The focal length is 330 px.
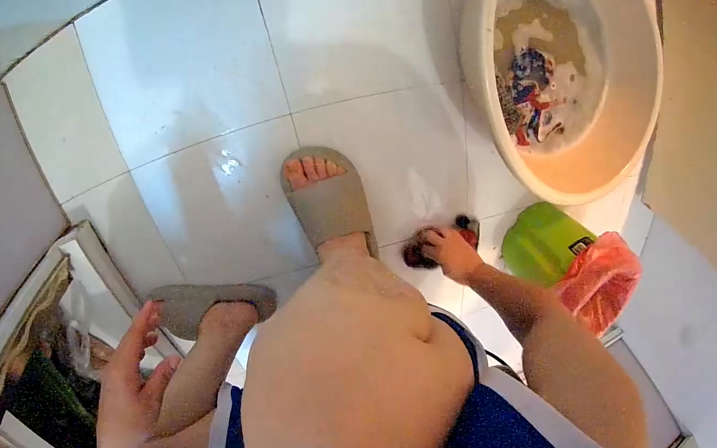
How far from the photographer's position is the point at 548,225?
0.67 m

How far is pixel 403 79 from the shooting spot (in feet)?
1.74

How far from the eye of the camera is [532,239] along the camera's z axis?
674mm

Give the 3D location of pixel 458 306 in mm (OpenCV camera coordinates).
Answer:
(273, 215, 843)

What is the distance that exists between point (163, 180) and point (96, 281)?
0.23 metres

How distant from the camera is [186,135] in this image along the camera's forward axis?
1.589 ft

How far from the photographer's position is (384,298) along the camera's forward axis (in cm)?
22.6

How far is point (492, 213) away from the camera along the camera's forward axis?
2.293ft

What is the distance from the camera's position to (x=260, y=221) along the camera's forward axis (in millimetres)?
584

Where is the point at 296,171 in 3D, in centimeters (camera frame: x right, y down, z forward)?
(-9.9, -8.5, 52.3)

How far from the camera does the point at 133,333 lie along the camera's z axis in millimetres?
264

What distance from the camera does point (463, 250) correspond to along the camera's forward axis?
597 mm

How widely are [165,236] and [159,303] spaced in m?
0.15

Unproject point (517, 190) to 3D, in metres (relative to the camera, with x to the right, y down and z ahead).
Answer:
(0.367, -0.080, 0.701)

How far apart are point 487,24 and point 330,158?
0.32 meters
